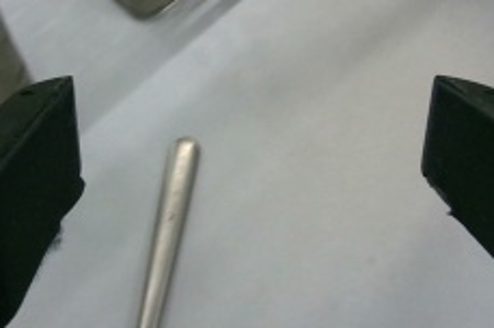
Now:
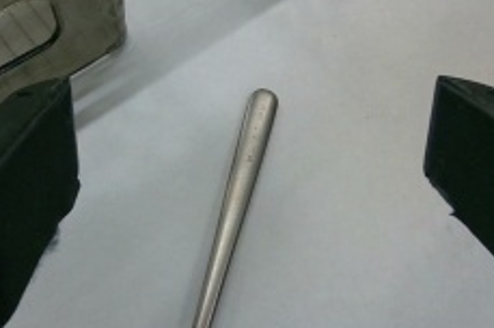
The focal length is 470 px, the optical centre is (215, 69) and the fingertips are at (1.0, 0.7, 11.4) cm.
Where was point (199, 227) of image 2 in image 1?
[125, 296]
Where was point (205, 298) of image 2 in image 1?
out of view
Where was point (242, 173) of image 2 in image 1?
[164, 235]
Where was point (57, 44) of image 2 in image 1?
out of view
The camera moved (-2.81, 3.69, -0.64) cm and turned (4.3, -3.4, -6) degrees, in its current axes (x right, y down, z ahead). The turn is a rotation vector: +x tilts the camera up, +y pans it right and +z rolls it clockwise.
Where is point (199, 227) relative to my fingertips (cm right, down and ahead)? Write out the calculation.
Match in image 1: (125, 296)
Lens distortion: small
Corrected for the turn = (125, 296) rotated by (-4.3, 3.4, 6) degrees = (125, 329)
Parallax in y = 329 - 227 = 102 px
Pixels from centre = 329 - 69 = 260 px
Depth = (focal length * move down - pixels from centre * move ahead) / parallax = (470 * 3.69 - 260 * (-0.64)) / 102 = (1734.3 - (-166.4)) / 102 = 1900.7 / 102 = 18.6 cm
Right of the camera = (x - centre x) * depth / focal length = (199 - 215) * 18.6 / 470 = -0.6 cm
Down from the camera = (y - centre y) * depth / focal length = (227 - 69) * 18.6 / 470 = 6.3 cm
Offset = (right, down, depth) - fingertips = (-0.6, 6.3, 18.6) - (1.0, 0.7, 11.4) = (-1.6, 5.6, 7.2) cm
Would closing now pinch that exact spot? no
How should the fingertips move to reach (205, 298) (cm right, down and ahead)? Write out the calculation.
Match in image 1: out of view, so can't triangulate
Depth: about 16.9 cm
Right of the camera = (x - centre x) * depth / focal length = (205 - 215) * 16.9 / 470 = -0.4 cm
Down from the camera = (y - centre y) * depth / focal length = (298 - 69) * 16.9 / 470 = 8.2 cm
Offset = (right, down, depth) - fingertips = (-0.4, 8.2, 16.9) - (1.0, 0.7, 11.4) = (-1.4, 7.5, 5.5) cm
Would closing now pinch that exact spot? no
